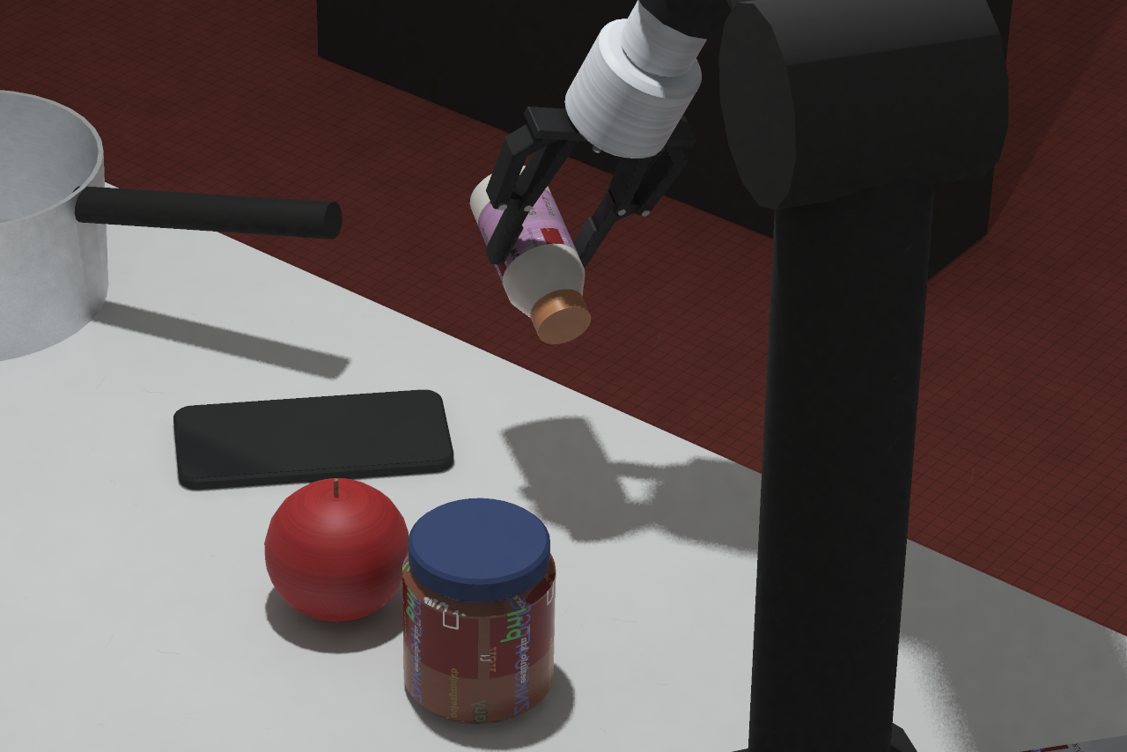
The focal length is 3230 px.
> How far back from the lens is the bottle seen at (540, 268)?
1.72 metres
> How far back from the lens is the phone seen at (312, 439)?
1.86 metres
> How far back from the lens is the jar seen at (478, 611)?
1.62 metres
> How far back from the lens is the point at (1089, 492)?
3.03 metres
